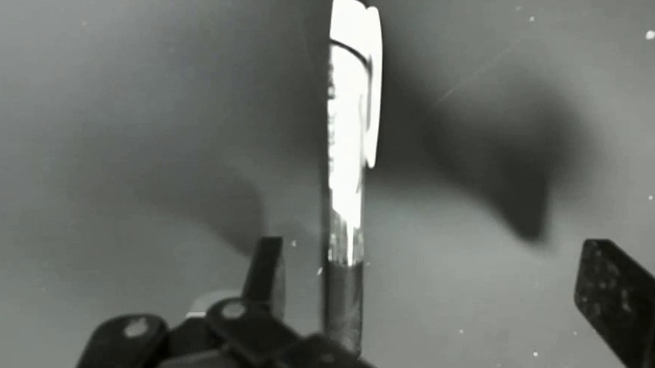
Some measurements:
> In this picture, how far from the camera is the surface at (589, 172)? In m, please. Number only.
0.172
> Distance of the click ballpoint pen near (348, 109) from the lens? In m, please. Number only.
0.157
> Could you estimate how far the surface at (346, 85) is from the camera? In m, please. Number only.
0.154
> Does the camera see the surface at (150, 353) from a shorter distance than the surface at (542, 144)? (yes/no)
yes
